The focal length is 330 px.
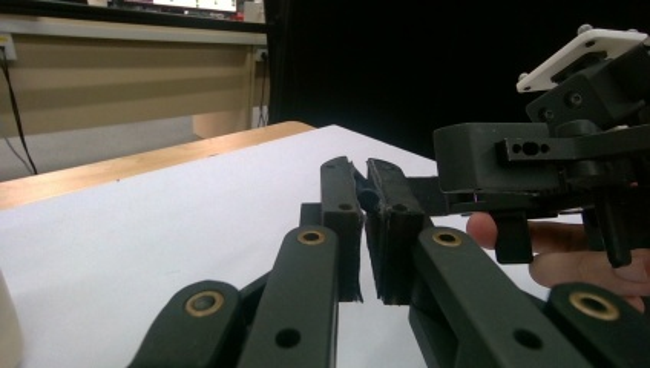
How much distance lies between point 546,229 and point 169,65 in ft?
5.47

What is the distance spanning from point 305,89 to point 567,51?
133.2 centimetres

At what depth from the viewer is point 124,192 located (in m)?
0.34

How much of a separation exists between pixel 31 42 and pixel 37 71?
96 mm

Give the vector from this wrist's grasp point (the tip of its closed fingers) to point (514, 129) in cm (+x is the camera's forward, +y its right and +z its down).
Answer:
(1.1, 6.0, -2.2)

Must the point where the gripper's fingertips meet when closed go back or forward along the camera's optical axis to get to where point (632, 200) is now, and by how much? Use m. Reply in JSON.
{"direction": "forward", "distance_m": 0.037}

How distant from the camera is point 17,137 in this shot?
120.3cm

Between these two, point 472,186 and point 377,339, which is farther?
point 377,339

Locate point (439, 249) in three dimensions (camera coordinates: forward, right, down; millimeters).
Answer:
(72, 25, 14)

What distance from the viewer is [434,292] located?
6.6 centimetres

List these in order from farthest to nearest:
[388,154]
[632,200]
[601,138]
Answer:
[388,154], [632,200], [601,138]

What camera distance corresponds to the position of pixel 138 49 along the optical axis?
1389mm

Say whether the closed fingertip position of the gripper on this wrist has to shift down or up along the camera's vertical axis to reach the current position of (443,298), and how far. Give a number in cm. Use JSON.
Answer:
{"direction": "down", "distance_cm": 1.9}

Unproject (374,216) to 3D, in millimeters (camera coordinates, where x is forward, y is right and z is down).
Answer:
(89, 13, 9)

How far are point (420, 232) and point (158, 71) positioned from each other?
66.52 inches

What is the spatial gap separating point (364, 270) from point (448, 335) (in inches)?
8.86

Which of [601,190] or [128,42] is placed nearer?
[601,190]

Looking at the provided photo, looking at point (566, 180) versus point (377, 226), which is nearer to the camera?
point (377, 226)

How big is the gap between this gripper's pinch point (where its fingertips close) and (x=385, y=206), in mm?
30

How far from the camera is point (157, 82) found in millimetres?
1506

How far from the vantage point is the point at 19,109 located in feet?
3.87

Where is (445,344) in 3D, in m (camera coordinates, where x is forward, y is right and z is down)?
(0.067, 0.024, 0.032)

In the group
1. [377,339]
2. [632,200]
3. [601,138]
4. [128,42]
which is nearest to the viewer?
[601,138]

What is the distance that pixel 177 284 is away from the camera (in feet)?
0.81

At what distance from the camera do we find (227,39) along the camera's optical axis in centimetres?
161.9

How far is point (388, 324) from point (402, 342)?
1.6cm

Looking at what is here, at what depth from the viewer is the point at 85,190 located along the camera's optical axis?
337mm
